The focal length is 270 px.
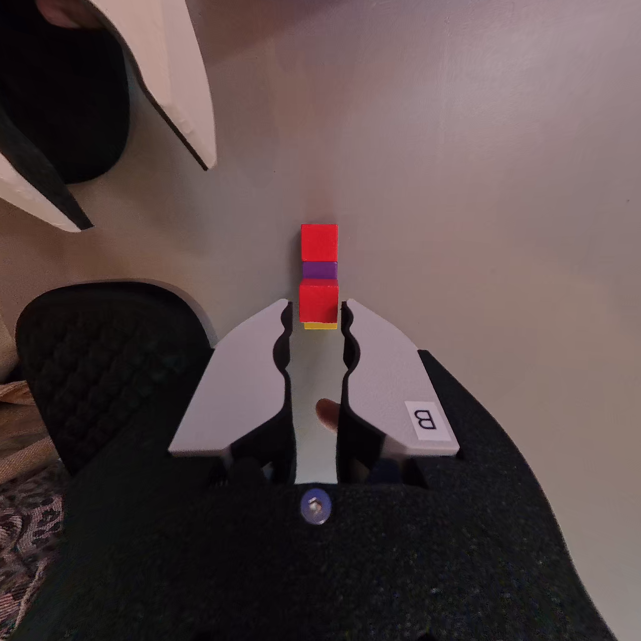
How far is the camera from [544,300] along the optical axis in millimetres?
175

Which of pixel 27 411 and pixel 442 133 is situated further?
pixel 27 411

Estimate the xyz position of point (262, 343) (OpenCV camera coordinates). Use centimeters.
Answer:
(-2.1, 0.8, 9.6)

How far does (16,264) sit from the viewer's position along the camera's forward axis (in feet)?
0.591

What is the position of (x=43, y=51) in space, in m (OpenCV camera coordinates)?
(-0.134, -0.131, 0.131)

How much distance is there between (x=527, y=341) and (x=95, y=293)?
286mm

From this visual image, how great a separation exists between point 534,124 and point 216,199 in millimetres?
184

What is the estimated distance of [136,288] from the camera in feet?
0.567

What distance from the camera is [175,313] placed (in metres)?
0.175

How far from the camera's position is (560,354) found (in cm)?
18.6

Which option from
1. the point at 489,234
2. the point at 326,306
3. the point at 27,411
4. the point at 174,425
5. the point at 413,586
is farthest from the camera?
the point at 27,411

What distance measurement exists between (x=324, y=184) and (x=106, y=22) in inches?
4.27

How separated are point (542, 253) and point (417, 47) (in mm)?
135

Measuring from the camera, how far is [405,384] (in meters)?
0.082

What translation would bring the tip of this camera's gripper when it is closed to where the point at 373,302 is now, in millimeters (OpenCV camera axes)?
(37, -4, 36)

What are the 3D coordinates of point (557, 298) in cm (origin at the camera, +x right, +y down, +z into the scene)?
(15.3, -1.4, 17.4)

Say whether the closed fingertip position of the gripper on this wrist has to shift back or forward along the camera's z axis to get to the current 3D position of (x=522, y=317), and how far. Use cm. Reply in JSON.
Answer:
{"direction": "forward", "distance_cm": 3.4}

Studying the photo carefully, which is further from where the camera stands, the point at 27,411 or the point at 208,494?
the point at 27,411

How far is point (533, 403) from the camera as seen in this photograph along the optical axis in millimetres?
198

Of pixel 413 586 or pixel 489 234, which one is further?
pixel 489 234

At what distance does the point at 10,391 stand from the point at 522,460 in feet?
1.088

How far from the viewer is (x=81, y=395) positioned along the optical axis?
0.611 ft

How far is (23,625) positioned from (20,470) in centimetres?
24.9

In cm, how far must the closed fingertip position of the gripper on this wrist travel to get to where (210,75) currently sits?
13.6

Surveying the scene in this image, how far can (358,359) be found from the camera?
0.091 m

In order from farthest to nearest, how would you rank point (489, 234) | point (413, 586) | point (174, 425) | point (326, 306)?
point (489, 234) → point (326, 306) → point (174, 425) → point (413, 586)

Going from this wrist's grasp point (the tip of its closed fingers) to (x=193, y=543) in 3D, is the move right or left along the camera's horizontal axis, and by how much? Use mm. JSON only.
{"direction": "left", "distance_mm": 19}
